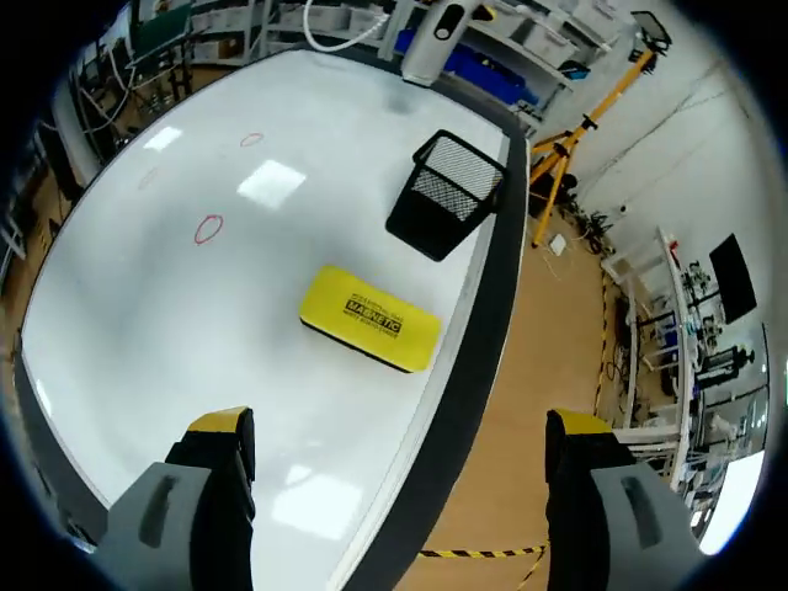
What does the yellow eraser measure lengthwise in centimetres? Number only.

11.0

Hey, how wide's the yellow eraser in centimetres? Number only.

5.0

What's the camera's distance to the basket seen at (450, 193) in centimetres? Number only.

18.7

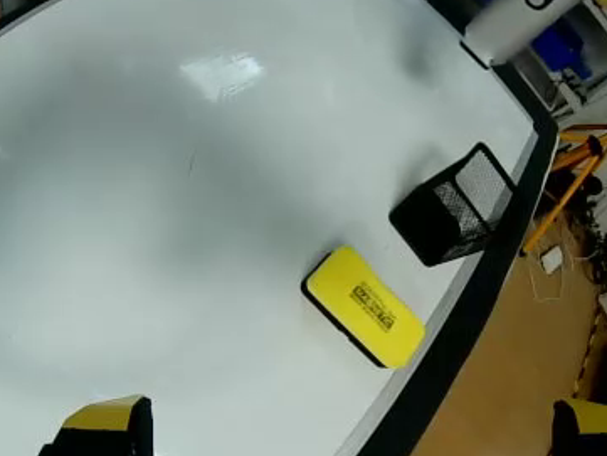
What's the camera's distance to the yellow eraser seen at (347, 290) in centimetres? Number only.

28.4

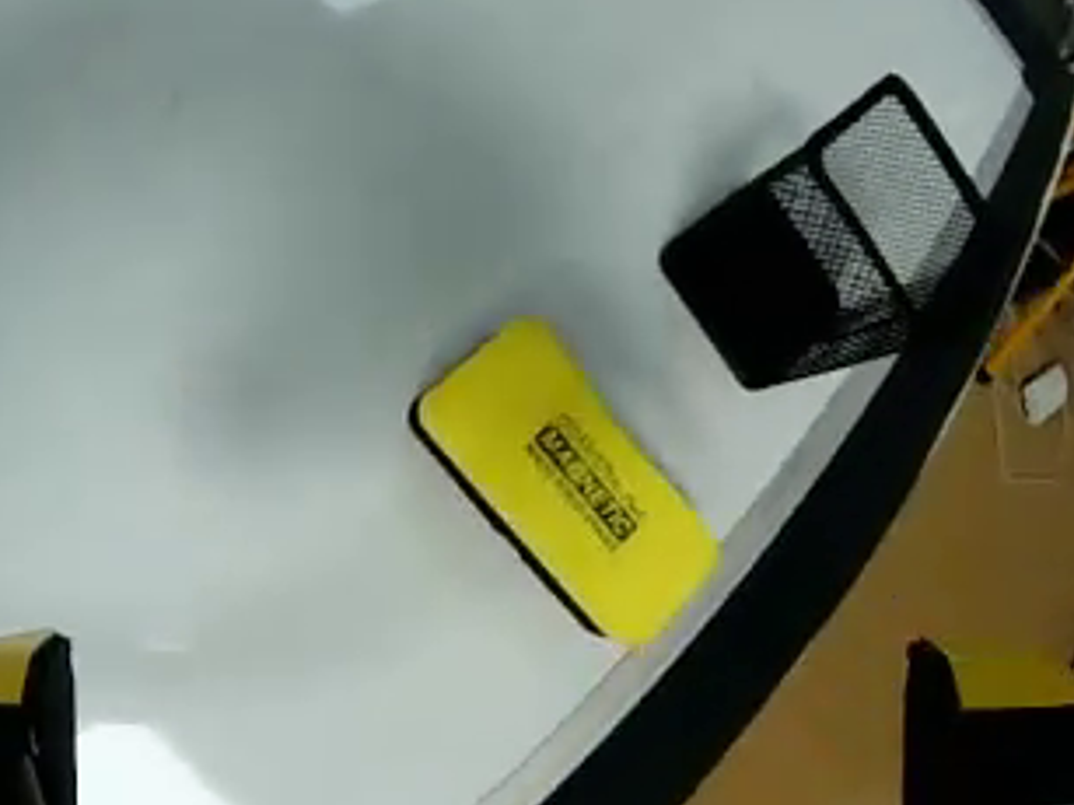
What's the camera's distance to the yellow eraser seen at (516, 418) in centimetres? Number only.

22.9

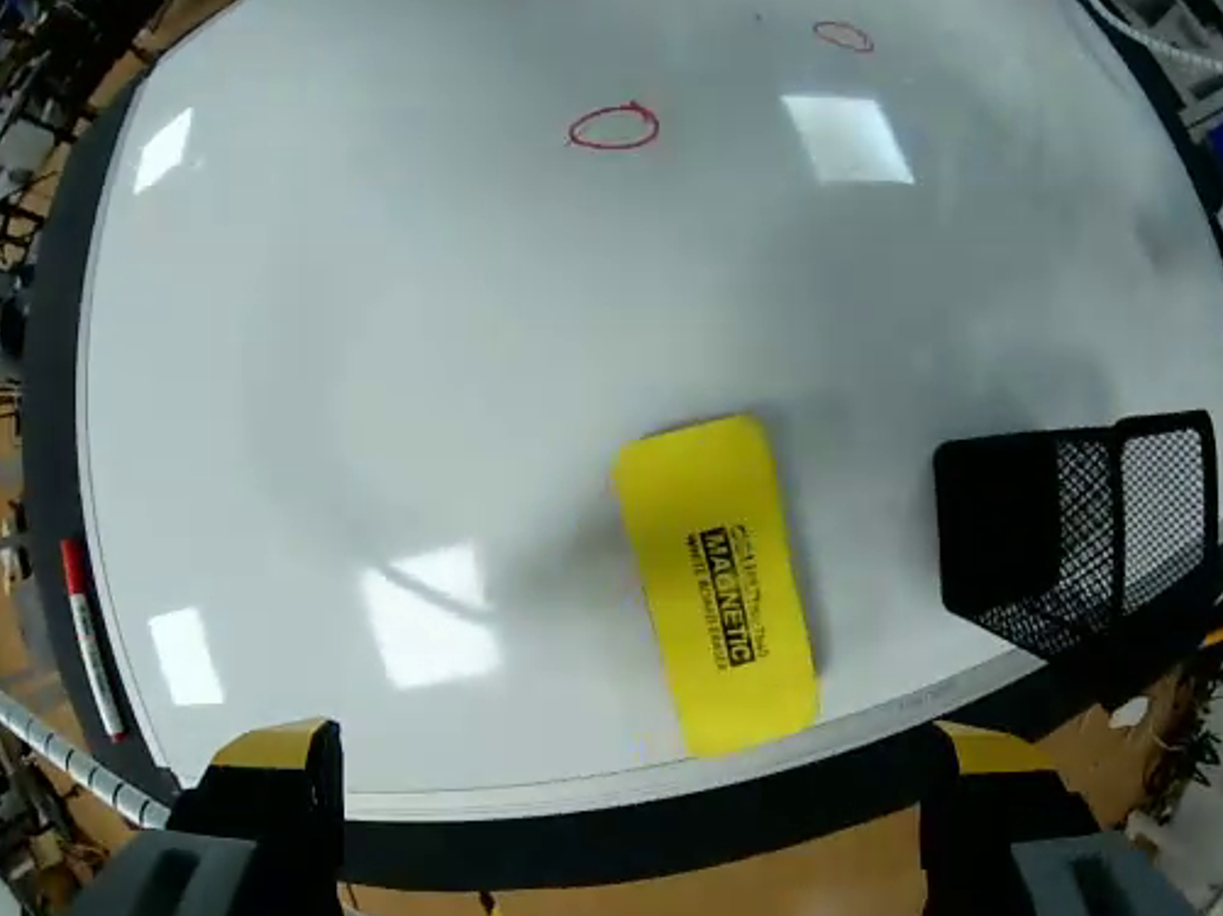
What's the camera's distance to the yellow eraser in centimetres? Number only.

15.6

